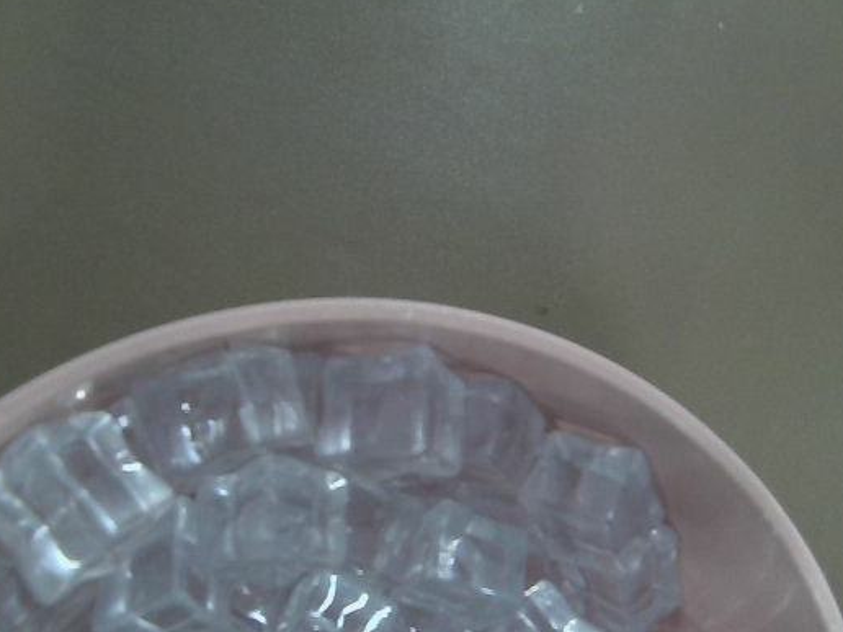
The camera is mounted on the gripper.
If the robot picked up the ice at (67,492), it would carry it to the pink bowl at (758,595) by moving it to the right in the frame.
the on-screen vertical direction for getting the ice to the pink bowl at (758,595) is down
